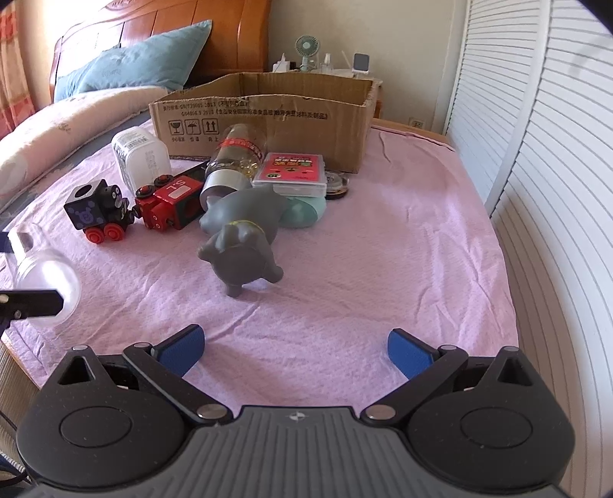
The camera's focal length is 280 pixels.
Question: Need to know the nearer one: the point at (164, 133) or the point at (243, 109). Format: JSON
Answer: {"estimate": "point at (243, 109)"}

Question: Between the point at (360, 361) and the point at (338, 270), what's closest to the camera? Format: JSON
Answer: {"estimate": "point at (360, 361)"}

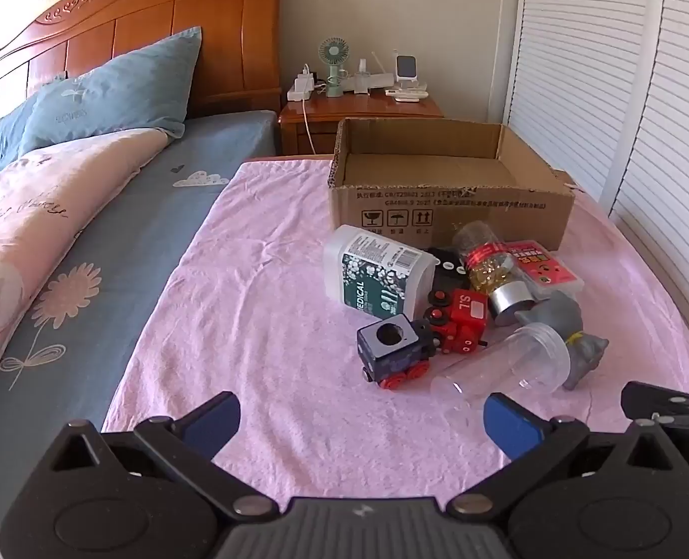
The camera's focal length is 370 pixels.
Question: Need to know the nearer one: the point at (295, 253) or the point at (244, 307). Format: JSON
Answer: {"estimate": "point at (244, 307)"}

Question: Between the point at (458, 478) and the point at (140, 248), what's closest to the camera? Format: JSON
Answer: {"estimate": "point at (458, 478)"}

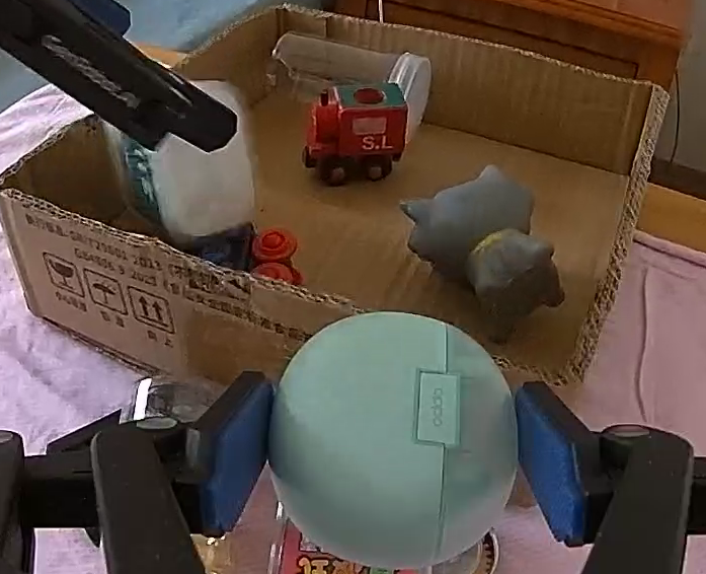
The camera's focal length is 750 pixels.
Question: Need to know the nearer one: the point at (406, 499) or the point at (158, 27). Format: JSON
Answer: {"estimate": "point at (406, 499)"}

